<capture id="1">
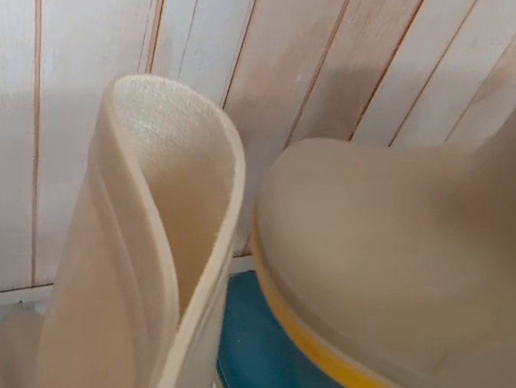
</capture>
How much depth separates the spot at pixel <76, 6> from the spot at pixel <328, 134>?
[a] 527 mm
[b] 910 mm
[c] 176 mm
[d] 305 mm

c

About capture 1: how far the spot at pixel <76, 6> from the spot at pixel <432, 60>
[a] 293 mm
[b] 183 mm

a

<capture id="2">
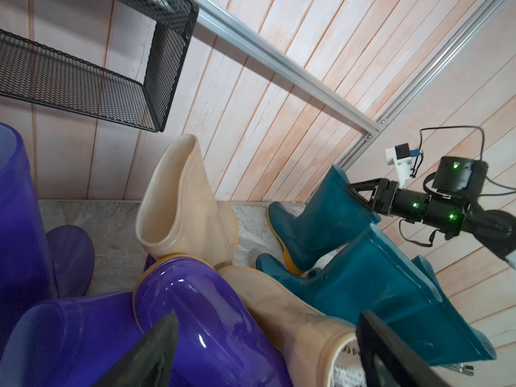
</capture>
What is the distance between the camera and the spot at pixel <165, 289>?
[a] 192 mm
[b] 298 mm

a

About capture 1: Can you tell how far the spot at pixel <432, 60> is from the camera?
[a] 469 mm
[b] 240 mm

a

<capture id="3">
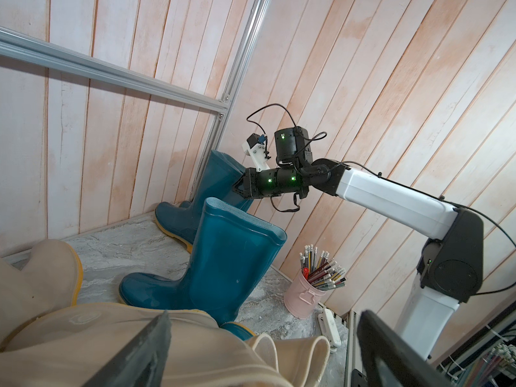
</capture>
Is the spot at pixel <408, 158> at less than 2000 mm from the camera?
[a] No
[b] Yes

b

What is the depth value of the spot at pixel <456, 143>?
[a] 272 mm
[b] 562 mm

b

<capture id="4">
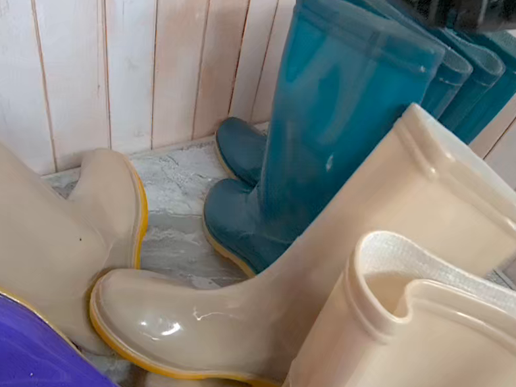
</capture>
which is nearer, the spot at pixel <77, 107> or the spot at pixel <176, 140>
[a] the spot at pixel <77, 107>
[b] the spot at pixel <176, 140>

a

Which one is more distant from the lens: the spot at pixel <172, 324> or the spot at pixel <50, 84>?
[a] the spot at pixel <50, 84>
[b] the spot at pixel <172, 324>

a

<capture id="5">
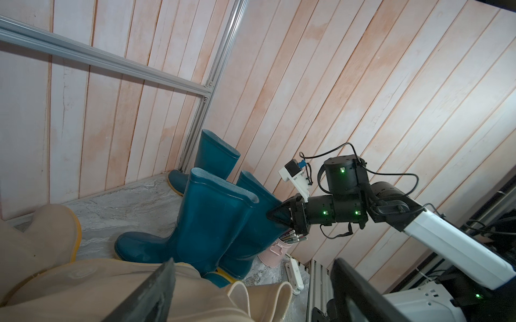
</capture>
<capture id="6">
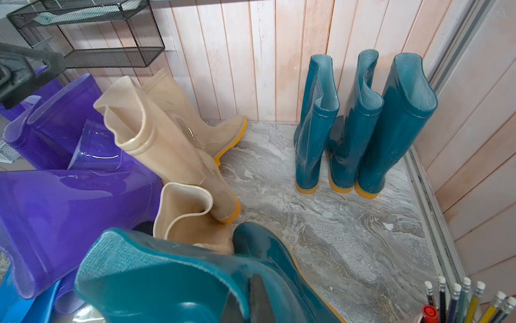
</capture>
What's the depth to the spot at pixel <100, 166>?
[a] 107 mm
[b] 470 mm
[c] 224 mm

b

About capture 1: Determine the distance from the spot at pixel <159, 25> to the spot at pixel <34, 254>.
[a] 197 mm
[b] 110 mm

a

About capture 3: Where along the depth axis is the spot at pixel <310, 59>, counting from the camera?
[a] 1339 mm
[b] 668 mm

b

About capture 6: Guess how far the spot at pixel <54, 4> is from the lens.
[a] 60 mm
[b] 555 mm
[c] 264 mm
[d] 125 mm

b

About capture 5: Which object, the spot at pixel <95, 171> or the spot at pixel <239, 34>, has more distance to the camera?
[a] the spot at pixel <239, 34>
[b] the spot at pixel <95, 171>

a

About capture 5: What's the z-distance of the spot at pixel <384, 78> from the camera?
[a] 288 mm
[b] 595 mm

b

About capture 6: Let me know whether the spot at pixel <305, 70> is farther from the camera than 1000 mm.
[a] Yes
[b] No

b

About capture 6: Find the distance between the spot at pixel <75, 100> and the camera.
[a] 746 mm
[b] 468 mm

b

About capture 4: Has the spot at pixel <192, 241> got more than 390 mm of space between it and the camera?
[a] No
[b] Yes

b

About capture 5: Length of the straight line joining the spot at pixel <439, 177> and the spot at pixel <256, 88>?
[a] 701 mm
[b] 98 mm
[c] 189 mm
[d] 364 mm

a

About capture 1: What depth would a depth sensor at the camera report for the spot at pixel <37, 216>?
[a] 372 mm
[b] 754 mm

a

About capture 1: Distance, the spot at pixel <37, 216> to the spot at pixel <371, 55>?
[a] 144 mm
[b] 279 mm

b

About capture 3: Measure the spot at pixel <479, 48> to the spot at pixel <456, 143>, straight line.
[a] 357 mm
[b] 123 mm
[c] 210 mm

c

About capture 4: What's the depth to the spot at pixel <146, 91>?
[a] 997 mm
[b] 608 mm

b

